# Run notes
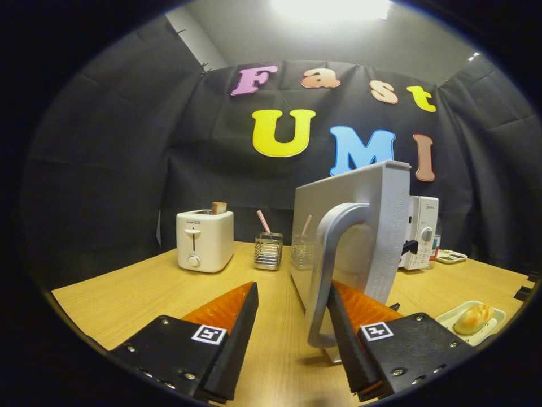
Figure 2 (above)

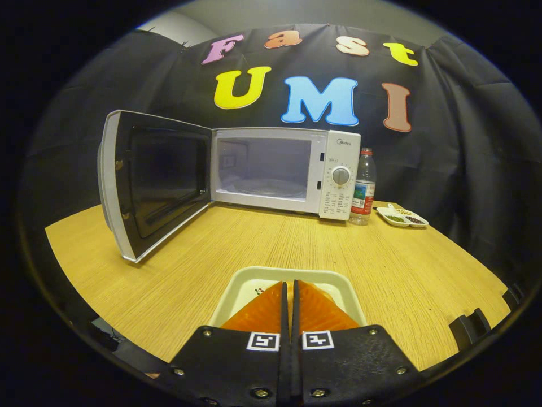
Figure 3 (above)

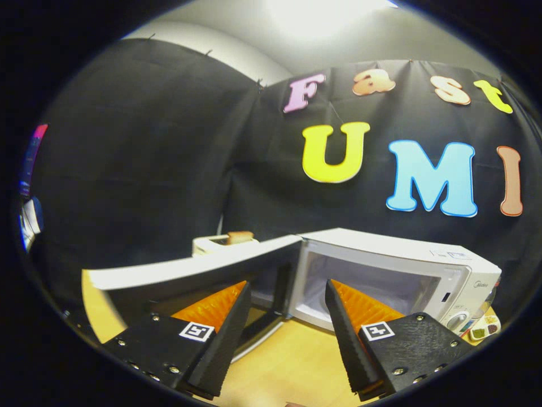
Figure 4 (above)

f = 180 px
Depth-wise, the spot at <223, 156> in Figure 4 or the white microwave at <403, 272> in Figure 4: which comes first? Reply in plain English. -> For the spot at <223, 156> in Figure 4 versus the white microwave at <403, 272> in Figure 4, closer to the camera is the white microwave at <403, 272> in Figure 4.
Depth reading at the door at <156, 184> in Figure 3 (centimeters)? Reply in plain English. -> The distance between the lens and the door at <156, 184> in Figure 3 is 28.5 centimetres.
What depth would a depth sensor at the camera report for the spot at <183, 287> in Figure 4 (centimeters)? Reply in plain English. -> The camera sees the spot at <183, 287> in Figure 4 at a depth of 13.3 centimetres.
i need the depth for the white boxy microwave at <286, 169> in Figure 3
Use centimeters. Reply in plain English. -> The z-distance from the camera to the white boxy microwave at <286, 169> in Figure 3 is 50.8 centimetres.
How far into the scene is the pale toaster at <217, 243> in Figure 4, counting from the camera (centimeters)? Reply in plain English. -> The pale toaster at <217, 243> in Figure 4 sits 51.9 centimetres from the camera.
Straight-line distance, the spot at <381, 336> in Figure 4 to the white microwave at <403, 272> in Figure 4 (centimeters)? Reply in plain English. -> The vector from the spot at <381, 336> in Figure 4 to the white microwave at <403, 272> in Figure 4 has a length of 22.1 centimetres.
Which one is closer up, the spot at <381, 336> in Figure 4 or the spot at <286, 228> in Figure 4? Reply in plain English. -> Looking at the spot at <381, 336> in Figure 4 and the spot at <286, 228> in Figure 4, the camera sits closer to the spot at <381, 336> in Figure 4.
